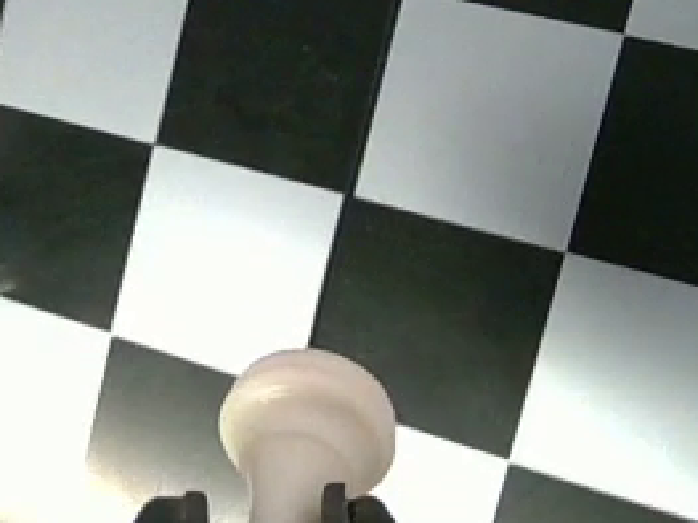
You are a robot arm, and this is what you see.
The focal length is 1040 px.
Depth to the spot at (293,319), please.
16.1cm
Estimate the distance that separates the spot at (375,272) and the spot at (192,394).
3.6cm
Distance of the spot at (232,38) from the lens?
15.8cm
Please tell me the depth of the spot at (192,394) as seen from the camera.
16.5cm
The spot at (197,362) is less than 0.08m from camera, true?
No
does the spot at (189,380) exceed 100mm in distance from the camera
Yes
